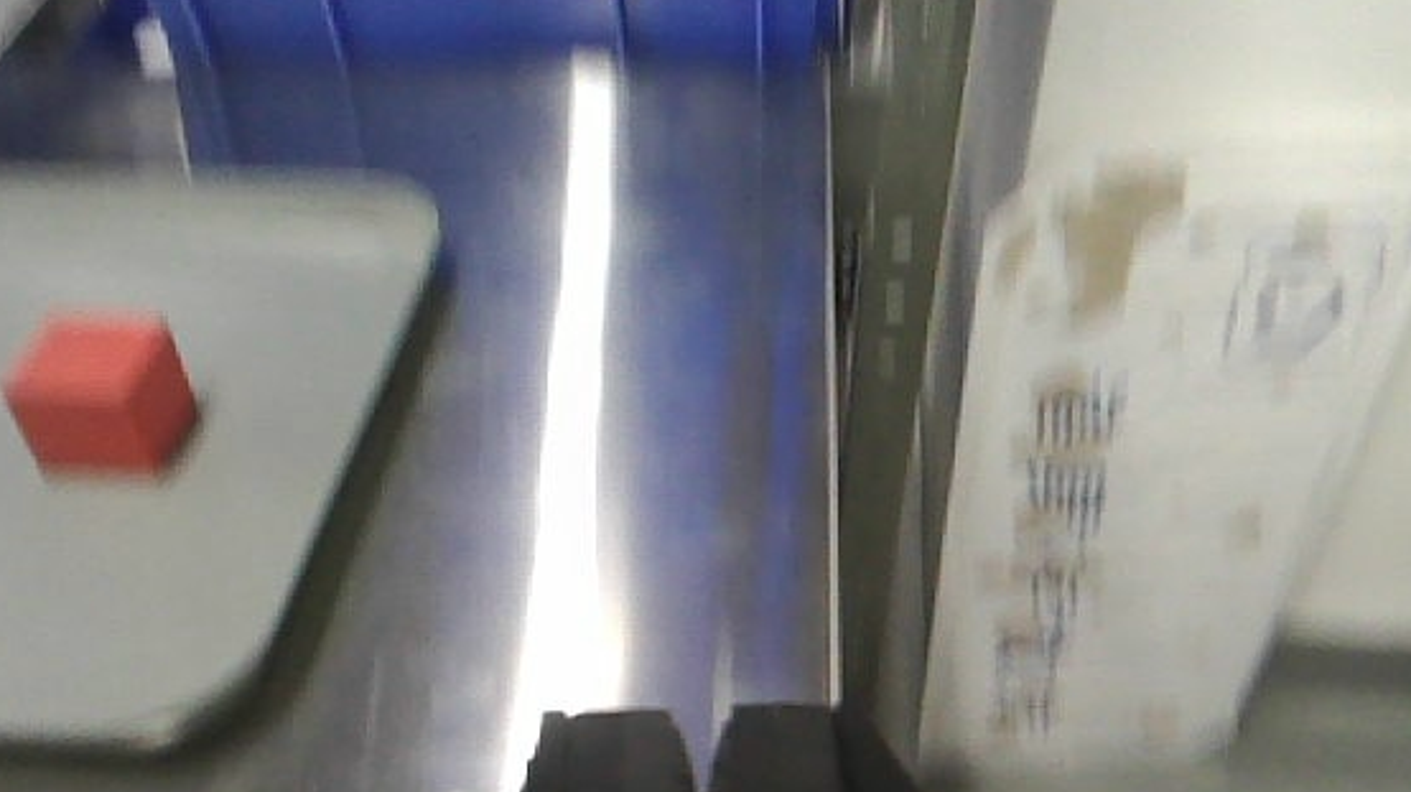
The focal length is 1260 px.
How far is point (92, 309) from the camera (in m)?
0.435
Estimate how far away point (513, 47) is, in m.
0.591
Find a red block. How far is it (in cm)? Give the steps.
Location: (98, 393)
Endpoints: (100, 317), (100, 469)
Size in the image = 469 − 317 = 152 px
True size ≈ 4.4 cm
Distance from the camera = focal length × true size / size in the image = 1260 × 4.4 / 152 = 36.5 cm
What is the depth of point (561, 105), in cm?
55.0
